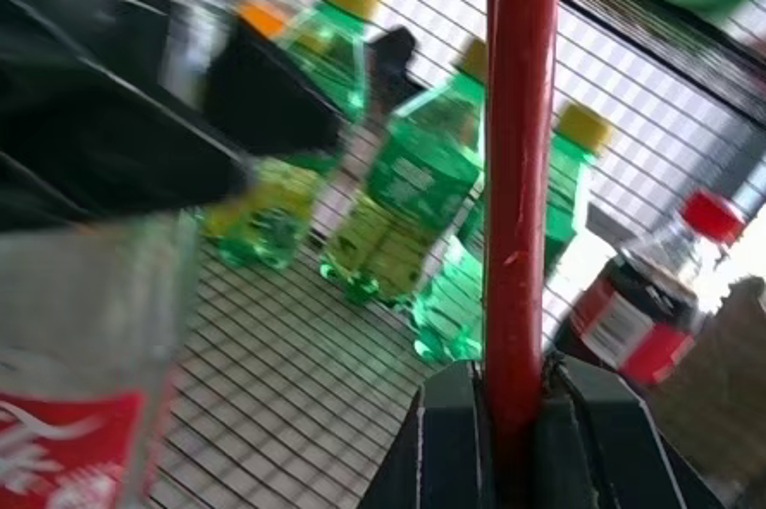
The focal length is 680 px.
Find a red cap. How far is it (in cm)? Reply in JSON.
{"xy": [711, 215], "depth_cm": 31.8}
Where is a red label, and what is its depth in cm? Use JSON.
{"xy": [4, 477], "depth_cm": 10.9}
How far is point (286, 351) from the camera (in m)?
0.328
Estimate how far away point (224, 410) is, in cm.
27.2
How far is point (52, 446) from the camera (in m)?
0.110
